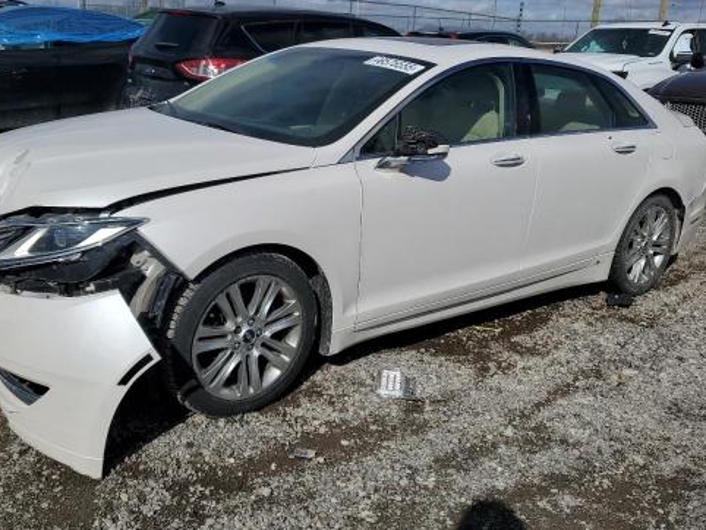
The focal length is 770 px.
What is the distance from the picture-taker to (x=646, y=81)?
10.8m

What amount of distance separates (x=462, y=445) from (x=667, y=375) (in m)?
1.49

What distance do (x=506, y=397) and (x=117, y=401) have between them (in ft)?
6.41

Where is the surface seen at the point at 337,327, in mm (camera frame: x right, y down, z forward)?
(-74, 290, 3590)

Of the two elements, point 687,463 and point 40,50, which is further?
point 40,50

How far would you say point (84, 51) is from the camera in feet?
31.3

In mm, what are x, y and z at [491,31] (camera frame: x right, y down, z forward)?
(2503, -4238, 13919)

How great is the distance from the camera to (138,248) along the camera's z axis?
2.87m

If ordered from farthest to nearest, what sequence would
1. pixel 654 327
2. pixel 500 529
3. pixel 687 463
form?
1. pixel 654 327
2. pixel 687 463
3. pixel 500 529

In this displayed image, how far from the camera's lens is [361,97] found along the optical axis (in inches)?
149

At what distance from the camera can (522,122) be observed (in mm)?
4261

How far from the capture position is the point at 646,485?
126 inches

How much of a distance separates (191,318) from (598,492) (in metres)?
1.76

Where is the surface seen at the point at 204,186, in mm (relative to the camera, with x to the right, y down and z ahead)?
(-607, -320, 3089)

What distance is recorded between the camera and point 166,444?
3.18 meters

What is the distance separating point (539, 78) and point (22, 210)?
2935 millimetres

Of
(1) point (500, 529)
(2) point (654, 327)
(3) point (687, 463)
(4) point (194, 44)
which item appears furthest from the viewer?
(4) point (194, 44)

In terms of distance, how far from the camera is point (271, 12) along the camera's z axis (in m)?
7.66

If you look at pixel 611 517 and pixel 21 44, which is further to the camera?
pixel 21 44

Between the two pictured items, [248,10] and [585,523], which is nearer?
[585,523]

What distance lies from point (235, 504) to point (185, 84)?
5.03 m

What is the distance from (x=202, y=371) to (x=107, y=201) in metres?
0.82

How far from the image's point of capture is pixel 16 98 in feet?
29.3
